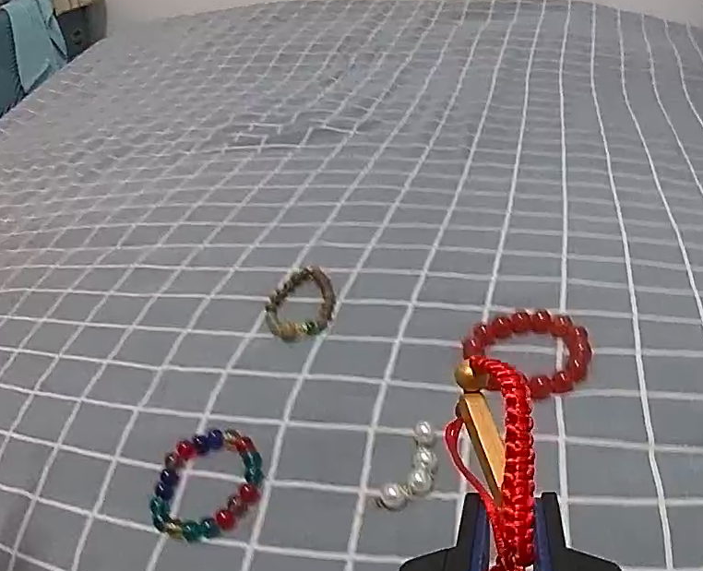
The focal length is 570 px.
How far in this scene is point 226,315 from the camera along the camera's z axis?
396 millimetres

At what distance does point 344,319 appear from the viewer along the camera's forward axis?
376 mm

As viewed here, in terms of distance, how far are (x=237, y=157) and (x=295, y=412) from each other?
0.424m

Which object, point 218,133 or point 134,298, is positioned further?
point 218,133

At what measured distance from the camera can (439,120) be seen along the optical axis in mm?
691

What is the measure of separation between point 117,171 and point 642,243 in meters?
0.614

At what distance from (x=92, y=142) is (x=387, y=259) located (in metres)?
0.608

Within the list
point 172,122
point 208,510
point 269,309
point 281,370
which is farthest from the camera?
point 172,122

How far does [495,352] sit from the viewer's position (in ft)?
1.096

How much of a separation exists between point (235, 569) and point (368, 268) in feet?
0.795

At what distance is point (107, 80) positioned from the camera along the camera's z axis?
3.391ft

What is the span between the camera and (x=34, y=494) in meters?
0.289

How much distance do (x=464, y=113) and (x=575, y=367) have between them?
0.482m

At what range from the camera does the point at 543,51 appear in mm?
861

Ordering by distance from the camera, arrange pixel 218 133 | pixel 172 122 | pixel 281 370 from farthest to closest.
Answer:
pixel 172 122 → pixel 218 133 → pixel 281 370

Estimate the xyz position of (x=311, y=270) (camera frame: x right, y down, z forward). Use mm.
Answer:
(-29, -11, 413)

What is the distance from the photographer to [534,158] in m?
0.589

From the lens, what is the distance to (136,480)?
0.290 meters

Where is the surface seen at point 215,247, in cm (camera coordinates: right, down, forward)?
(-11.9, -3.4, 48.3)

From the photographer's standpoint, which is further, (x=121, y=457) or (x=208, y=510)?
(x=121, y=457)

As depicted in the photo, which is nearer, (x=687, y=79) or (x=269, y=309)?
(x=269, y=309)

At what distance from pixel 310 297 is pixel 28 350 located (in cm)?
23.4

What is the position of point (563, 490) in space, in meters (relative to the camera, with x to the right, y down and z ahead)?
(0.100, 0.099, 0.248)
